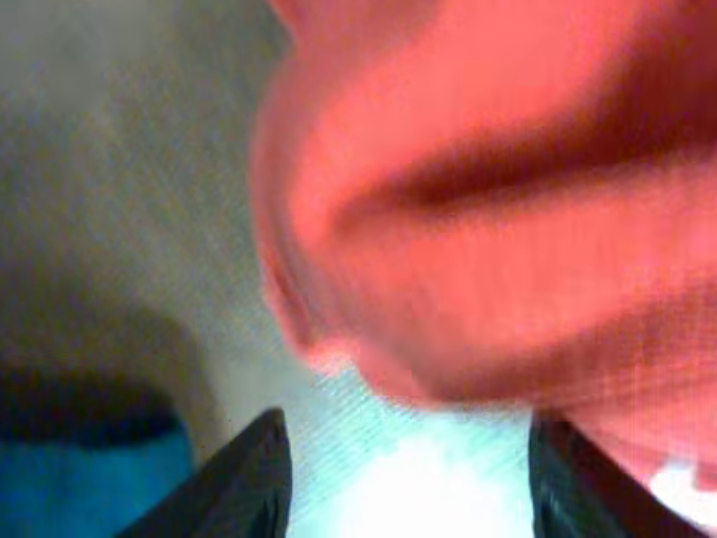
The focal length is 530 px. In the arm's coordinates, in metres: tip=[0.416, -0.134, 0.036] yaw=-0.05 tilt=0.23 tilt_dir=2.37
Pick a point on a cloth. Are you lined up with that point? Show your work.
Cloth: pixel (590, 167)
Going straight down, the gripper lands at: (438, 330)
Offset right in the picture ≈ 0.030 m
Offset up in the picture ≈ 0.047 m
Picture right, in the arm's axes = (cos(yaw), sin(yaw)) = (cos(-0.05), sin(-0.05)) = (0.999, -0.050)
Picture up, in the arm's axes = (-sin(yaw), cos(yaw)) = (0.050, 0.999)
Move = offset right × picture right + offset up × picture up = 0.030 × (0.999, -0.050) + 0.047 × (0.050, 0.999) = (0.032, 0.045) m
Goal = tip + move = (0.416, -0.134) + (0.032, 0.045) = (0.448, -0.089) m
Distance to move = √(0.032² + 0.045²) = 0.055 m
Lined up (within 0.02 m)? 0.055 ≥ 0.02, so no
